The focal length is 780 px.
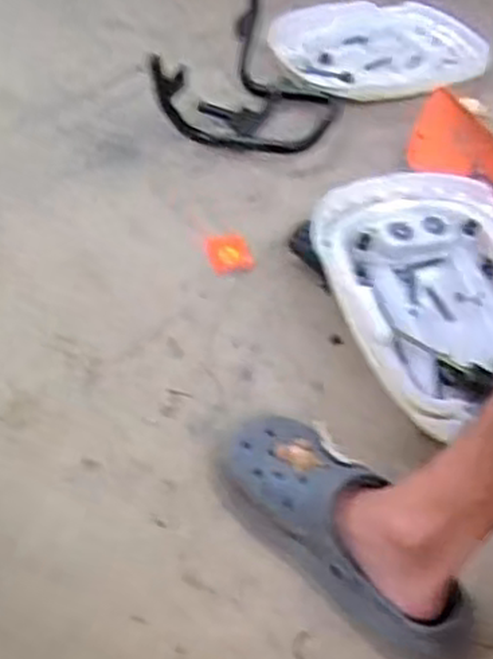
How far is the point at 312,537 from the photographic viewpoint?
663 mm

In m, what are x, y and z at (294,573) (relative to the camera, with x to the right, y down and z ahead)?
(0.042, 0.211, 0.678)

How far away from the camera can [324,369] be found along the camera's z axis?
860 millimetres

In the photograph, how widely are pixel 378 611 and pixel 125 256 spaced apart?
539 mm

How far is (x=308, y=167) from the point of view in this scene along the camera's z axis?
1.101 metres

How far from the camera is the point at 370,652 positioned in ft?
2.111

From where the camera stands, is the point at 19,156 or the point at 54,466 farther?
the point at 19,156

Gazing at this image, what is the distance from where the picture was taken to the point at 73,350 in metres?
0.851

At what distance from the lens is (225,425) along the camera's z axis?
2.629ft

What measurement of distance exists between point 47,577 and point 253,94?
836 mm

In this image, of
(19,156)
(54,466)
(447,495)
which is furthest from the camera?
(19,156)

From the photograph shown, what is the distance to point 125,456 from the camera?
764 mm

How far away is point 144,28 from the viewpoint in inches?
56.06

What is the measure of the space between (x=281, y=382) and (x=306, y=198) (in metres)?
0.316

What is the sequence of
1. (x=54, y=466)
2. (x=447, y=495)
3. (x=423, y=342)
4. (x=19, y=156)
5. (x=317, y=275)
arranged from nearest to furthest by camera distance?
(x=447, y=495)
(x=54, y=466)
(x=423, y=342)
(x=317, y=275)
(x=19, y=156)

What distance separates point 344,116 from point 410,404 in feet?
1.851

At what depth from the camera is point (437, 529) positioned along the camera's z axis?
605 mm

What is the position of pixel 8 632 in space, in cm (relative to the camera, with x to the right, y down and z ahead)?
(-19.7, 25.1, 64.8)

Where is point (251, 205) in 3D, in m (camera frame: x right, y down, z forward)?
(0.007, -0.165, 1.032)

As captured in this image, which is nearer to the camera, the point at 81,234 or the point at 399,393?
the point at 399,393

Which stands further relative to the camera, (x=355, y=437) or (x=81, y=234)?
(x=81, y=234)

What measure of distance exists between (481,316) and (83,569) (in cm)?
49.9

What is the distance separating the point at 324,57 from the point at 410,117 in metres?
0.190
